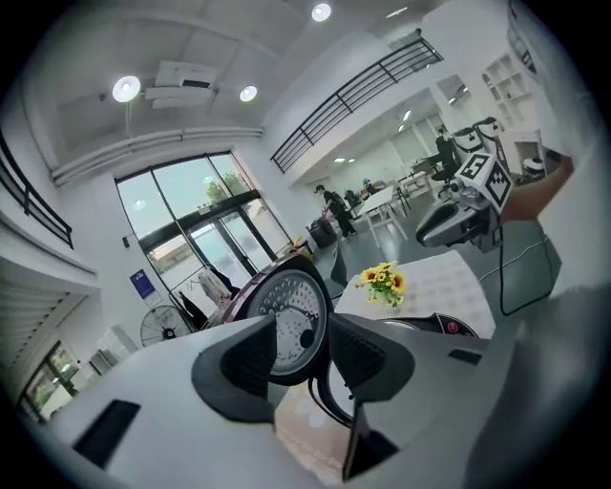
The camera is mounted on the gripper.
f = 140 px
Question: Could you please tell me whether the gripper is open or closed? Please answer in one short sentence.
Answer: The gripper is open, with a gap between its two black fingers.

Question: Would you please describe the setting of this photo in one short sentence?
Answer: It is a bright indoor space with white walls, a high ceiling and an upper level with a railing.

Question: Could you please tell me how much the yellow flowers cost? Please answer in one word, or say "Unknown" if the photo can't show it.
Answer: Unknown

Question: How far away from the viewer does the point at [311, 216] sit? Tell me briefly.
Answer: The point at [311, 216] has a depth from the camera of 5.53 m.

